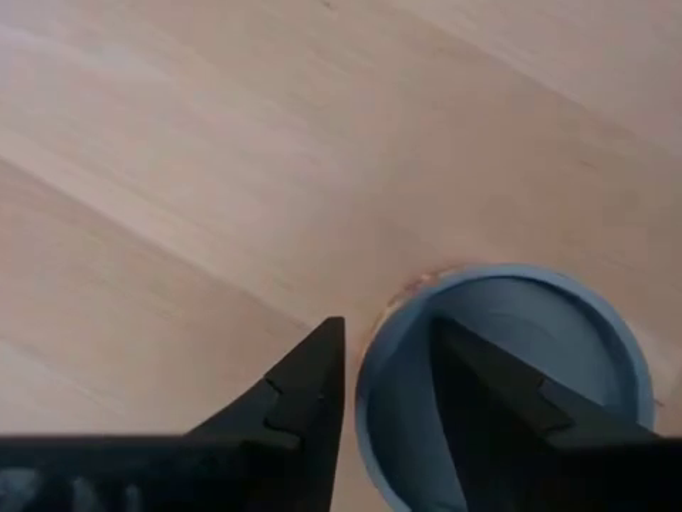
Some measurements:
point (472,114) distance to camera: 127 millimetres
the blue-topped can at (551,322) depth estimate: 103 millimetres
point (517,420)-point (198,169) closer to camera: Point (517,420)
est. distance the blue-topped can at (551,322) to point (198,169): 102 millimetres
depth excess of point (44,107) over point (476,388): 62 millimetres
